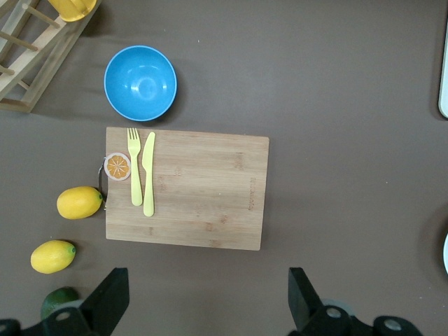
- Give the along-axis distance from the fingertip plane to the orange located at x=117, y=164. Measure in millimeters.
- 390 millimeters.
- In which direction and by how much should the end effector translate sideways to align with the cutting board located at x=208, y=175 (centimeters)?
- 2.5 centimeters left.
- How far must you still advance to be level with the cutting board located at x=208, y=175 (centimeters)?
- 38.9 centimeters.
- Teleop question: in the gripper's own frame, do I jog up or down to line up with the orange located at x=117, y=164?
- Up.
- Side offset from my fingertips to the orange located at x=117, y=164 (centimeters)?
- 21.2 centimeters left.
